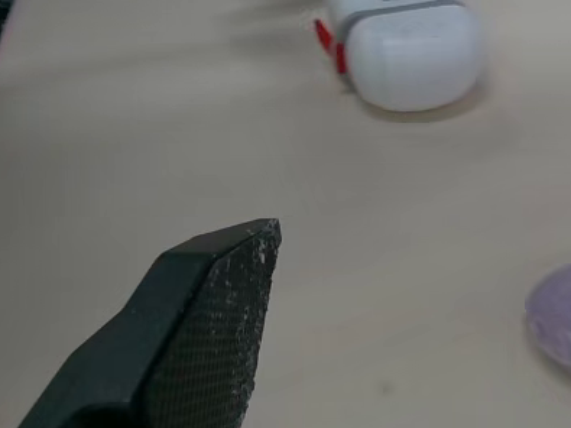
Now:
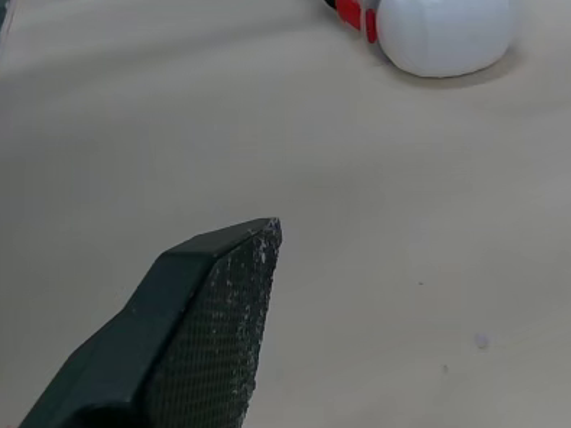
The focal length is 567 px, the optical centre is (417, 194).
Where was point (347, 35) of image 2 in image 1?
[322, 59]
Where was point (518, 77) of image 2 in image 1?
[479, 115]
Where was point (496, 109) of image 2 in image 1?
[451, 149]
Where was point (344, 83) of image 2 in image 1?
[312, 110]
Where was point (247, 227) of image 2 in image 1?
on the gripper
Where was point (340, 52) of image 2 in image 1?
[314, 76]
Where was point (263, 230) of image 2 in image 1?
on the gripper
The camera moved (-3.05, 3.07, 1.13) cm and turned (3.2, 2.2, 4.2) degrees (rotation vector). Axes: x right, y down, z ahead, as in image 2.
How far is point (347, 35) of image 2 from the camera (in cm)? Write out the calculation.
Same point in image 1: (322, 59)
Lens distortion: small
Corrected for the turn = (322, 59) rotated by (-3.2, -2.2, -4.2) degrees = (292, 99)
Parallax in y = 99 − 35 = 64 px
Pixels from centre = 99 − 194 = -95 px
Depth = (focal length × move down − pixels from centre × move ahead) ÷ parallax = (567 × 3.07 − (-95) × 1.13) ÷ 64 = (1740.69 − (-107.35)) ÷ 64 = 1848.04 ÷ 64 = 28.9 cm
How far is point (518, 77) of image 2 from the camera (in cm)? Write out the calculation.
Same point in image 1: (479, 115)
Lens distortion: small
Corrected for the turn = (479, 115) rotated by (-3.2, -2.2, -4.2) degrees = (452, 144)
Parallax in y = 144 − 77 = 67 px
Pixels from centre = 144 − 194 = -50 px
Depth = (focal length × move down − pixels from centre × move ahead) ÷ parallax = (567 × 3.07 − (-50) × 1.13) ÷ 67 = (1740.69 − (-56.5)) ÷ 67 = 1797.19 ÷ 67 = 26.8 cm
